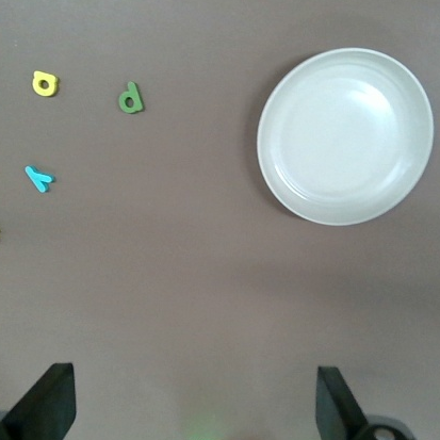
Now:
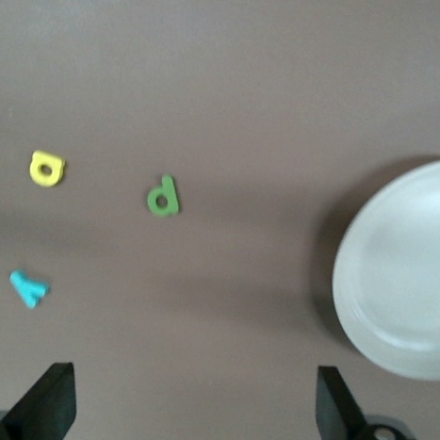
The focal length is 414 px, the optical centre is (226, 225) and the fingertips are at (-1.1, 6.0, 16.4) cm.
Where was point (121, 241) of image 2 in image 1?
[103, 135]
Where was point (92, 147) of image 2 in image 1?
[75, 65]
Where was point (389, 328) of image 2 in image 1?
[311, 191]
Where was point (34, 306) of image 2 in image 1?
[44, 190]
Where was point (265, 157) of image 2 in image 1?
[201, 62]
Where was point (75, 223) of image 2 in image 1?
[68, 124]
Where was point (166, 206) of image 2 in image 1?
[133, 105]
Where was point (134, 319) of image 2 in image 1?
[119, 196]
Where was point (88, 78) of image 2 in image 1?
[68, 13]
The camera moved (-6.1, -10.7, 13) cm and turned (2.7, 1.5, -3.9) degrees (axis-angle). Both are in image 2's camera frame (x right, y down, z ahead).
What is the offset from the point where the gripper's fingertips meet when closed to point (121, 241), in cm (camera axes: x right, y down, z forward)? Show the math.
Same point in image 1: (103, 135)
Lens distortion: small
Without the rotation = (103, 135) rotated by (-2.7, -1.5, 3.9) degrees = (98, 146)
Parallax in y = 146 − 241 = -95 px
Pixels from centre = 146 − 225 = -79 px
Depth = (focal length × move down − pixels from centre × move ahead) / parallax = (414 × (-10.7) − (-79) × 13) / (-95) = (-4429.8 − (-1027)) / (-95) = -3402.8 / (-95) = 35.8 cm
Right of the camera = (x − centre x) × depth / focal length = (121 − 226) × 35.8 / 414 = -9.1 cm
Down from the camera = (y − centre y) × depth / focal length = (241 − 225) × 35.8 / 414 = 1.4 cm
From the fingertips = (right, down, depth) − fingertips = (-9.1, 1.4, 35.8) − (-1.1, 6.0, 16.4) = (-8.0, -4.6, 19.4) cm
If I closed now, would that point be between the fingertips? no
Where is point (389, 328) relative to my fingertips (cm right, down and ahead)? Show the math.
Same point in image 1: (311, 191)
Lens distortion: small
Without the rotation = (311, 191) rotated by (-2.7, -1.5, 3.9) degrees = (301, 216)
Parallax in y = 216 − 328 = -112 px
Pixels from centre = 216 − 225 = -9 px
Depth = (focal length × move down − pixels from centre × move ahead) / parallax = (414 × (-10.7) − (-9) × 13) / (-112) = (-4429.8 − (-117)) / (-112) = -4312.8 / (-112) = 38.5 cm
Right of the camera ≈ 15.3 cm
Down from the camera ≈ 9.7 cm
From the fingertips = (right, down, depth) − fingertips = (15.3, 9.7, 38.5) − (-1.1, 6.0, 16.4) = (16.4, 3.7, 22.1) cm
If I closed now, would that point be between the fingertips? no
